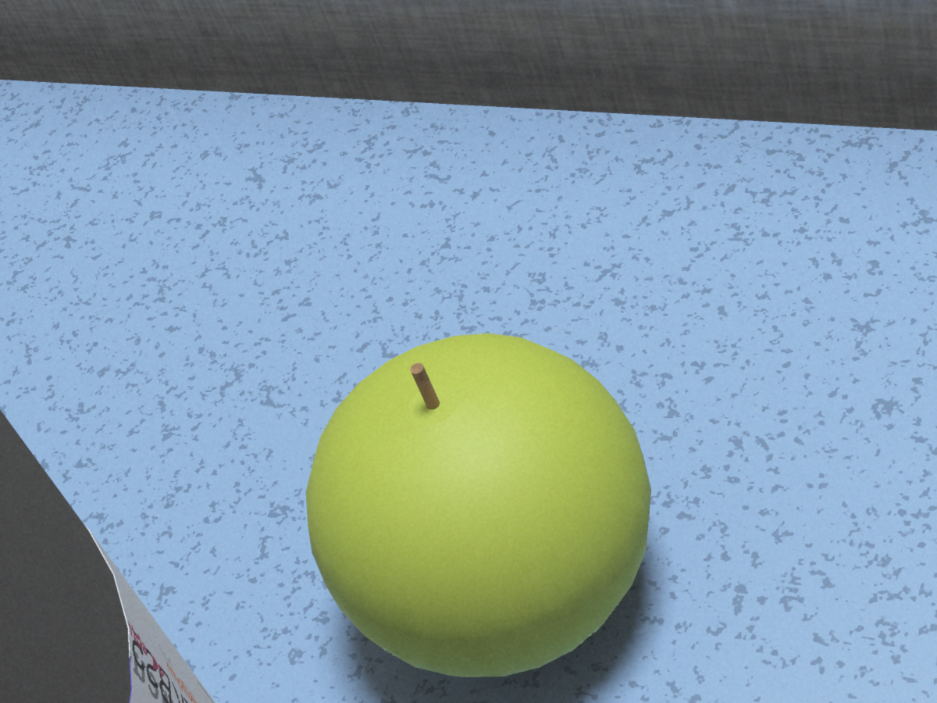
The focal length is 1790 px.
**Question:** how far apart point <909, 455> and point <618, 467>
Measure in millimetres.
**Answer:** 72

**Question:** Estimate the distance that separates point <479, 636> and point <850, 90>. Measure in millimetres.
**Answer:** 216

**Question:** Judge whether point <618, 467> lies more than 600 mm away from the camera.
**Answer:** No

